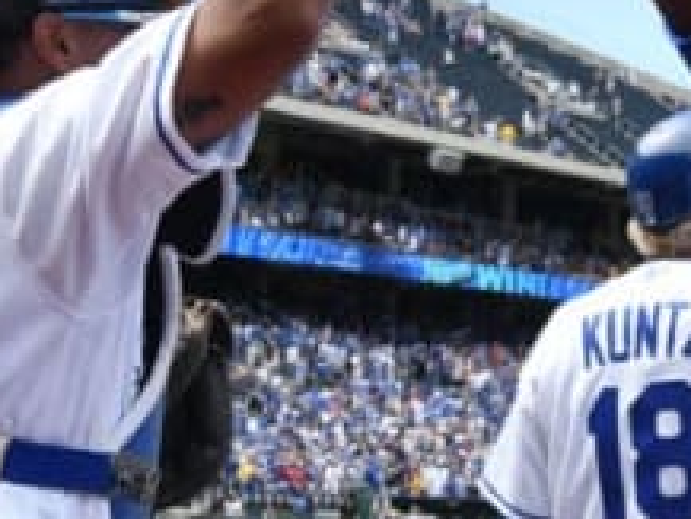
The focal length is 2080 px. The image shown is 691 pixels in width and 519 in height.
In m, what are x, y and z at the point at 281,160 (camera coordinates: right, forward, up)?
(-1.53, 50.84, 2.40)

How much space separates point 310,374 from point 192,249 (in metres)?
42.4

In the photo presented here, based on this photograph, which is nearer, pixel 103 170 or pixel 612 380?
pixel 103 170

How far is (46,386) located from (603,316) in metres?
2.67

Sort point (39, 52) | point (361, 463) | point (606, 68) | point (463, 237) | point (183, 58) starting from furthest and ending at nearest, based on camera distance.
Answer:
point (606, 68) > point (463, 237) > point (361, 463) > point (39, 52) > point (183, 58)

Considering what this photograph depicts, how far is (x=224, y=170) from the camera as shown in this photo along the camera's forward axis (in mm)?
2744

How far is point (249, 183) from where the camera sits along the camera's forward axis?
47.7 metres

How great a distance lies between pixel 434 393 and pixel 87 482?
149ft

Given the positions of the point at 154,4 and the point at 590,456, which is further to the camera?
the point at 590,456

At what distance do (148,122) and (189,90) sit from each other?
6cm

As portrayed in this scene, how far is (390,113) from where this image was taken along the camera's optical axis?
4836 cm

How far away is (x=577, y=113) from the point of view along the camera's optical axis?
2216 inches

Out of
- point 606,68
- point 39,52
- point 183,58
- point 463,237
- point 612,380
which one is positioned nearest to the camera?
point 183,58

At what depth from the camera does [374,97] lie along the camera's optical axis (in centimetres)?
4820

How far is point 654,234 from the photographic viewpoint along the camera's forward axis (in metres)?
5.40

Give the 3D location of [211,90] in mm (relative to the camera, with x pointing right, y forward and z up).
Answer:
(-161, 2544, 205)

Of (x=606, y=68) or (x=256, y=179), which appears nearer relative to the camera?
(x=256, y=179)

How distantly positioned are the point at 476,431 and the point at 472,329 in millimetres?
7111

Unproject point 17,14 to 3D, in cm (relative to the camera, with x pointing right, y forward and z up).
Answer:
(-46, 300, 35)

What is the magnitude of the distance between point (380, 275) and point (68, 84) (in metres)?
45.9

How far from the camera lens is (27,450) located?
108 inches

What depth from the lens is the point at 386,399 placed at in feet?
152

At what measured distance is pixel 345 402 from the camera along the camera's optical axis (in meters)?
44.7
